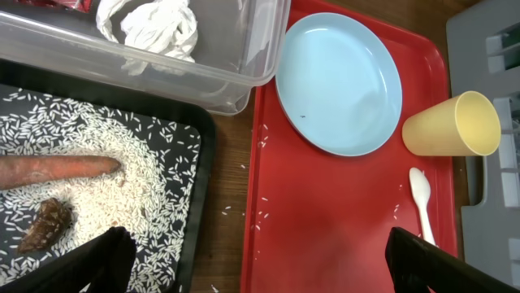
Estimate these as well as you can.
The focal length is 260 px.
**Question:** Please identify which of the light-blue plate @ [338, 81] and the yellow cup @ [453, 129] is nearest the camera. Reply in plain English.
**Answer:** Out of the light-blue plate @ [338, 81] and the yellow cup @ [453, 129], closest to the camera is the yellow cup.

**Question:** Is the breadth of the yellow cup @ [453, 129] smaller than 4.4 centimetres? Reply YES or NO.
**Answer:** NO

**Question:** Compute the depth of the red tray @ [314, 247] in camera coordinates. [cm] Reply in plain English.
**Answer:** The estimated depth of the red tray @ [314, 247] from the camera is 30.1 centimetres.

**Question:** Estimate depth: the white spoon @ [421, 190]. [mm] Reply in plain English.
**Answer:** Along the camera's viewing axis, the white spoon @ [421, 190] is 355 millimetres out.

